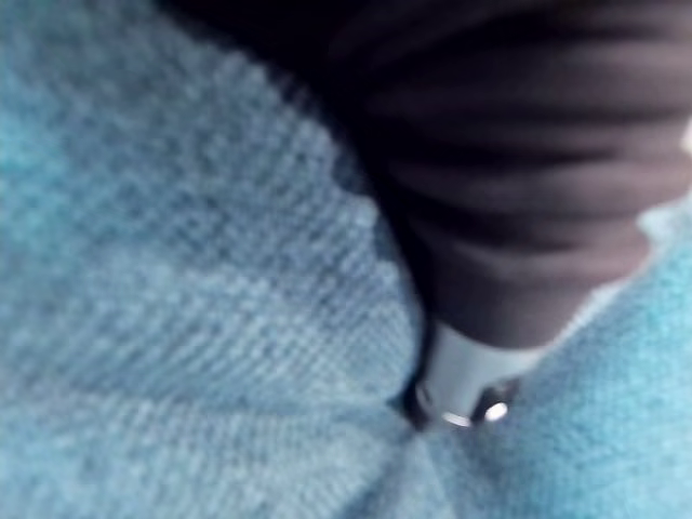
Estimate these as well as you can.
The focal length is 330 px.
Camera-to-point [479, 360] range? 8.7cm
What distance is the teal weave @ [162, 325] from the camera at? 5.2cm
Now find how far point [228, 97] is from the teal weave @ [162, 325]. 3.7cm
